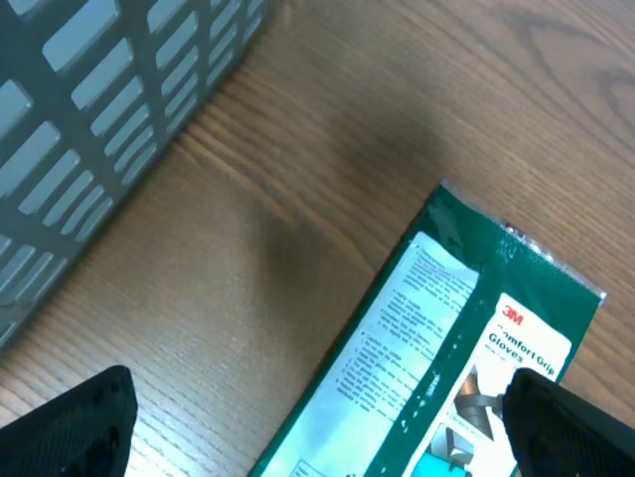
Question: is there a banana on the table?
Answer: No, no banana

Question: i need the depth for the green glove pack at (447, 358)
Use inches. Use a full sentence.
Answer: The green glove pack at (447, 358) appears at a camera distance of 10.5 inches.

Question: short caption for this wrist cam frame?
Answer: Packaged gloves beside a slotted basket

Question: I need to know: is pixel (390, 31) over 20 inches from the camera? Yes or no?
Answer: No.

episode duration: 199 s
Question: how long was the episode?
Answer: 199 s

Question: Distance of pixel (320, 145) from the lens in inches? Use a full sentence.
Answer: Along the camera's viewing axis, pixel (320, 145) is 11.8 inches out.

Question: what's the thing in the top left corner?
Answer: It's a grey plastic basket or crate with slotted sides.

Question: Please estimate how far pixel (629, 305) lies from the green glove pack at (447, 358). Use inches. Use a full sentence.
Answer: The distance separating pixel (629, 305) and the green glove pack at (447, 358) is roughly 6.2 inches.

